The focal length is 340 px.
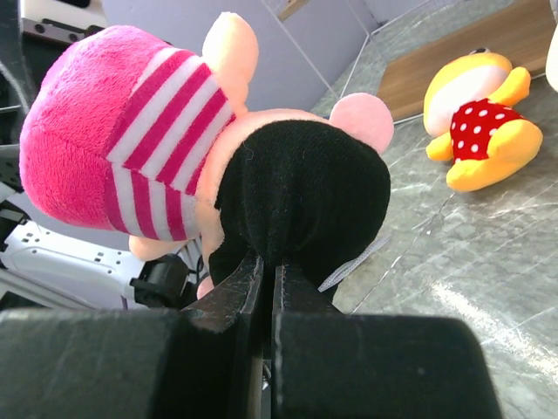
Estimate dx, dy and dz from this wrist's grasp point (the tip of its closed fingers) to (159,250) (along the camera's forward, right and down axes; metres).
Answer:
(0.004, -0.051, 0.001)

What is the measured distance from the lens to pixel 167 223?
0.135 meters

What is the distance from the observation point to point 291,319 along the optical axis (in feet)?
0.112

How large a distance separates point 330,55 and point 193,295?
2.183ft

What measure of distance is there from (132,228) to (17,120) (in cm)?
15.3

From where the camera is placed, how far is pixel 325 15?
832 mm

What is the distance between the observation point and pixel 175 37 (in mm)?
717

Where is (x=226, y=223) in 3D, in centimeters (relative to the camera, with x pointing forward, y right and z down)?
(13.0, -2.2, 0.6)

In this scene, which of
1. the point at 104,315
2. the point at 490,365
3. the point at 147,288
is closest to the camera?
the point at 104,315

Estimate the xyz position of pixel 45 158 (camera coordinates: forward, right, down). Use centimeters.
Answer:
(11.5, -8.1, -1.7)

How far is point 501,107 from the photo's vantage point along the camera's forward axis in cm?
36.5

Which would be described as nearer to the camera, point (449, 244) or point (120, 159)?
point (120, 159)

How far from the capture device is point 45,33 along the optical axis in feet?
0.733

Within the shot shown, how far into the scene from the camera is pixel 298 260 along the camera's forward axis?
0.125 meters

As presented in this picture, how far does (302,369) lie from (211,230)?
0.354 ft

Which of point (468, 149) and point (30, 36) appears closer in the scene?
point (30, 36)

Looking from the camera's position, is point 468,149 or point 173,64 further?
point 468,149

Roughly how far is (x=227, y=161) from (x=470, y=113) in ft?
1.171

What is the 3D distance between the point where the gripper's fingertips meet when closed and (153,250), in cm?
5.4

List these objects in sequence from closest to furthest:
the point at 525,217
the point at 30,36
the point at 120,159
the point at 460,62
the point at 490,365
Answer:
1. the point at 120,159
2. the point at 30,36
3. the point at 490,365
4. the point at 525,217
5. the point at 460,62

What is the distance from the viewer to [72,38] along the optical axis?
0.787 feet

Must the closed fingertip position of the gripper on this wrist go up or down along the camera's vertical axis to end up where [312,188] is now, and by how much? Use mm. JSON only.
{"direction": "up", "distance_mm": 25}

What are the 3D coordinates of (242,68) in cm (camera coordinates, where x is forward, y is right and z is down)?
(13.9, -1.7, -5.6)

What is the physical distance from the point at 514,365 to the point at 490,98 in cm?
27.6

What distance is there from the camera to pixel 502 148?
0.338 metres

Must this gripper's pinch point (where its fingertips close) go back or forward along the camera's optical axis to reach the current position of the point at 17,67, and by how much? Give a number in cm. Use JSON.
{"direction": "forward", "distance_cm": 4.5}

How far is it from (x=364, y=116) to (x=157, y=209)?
0.094m
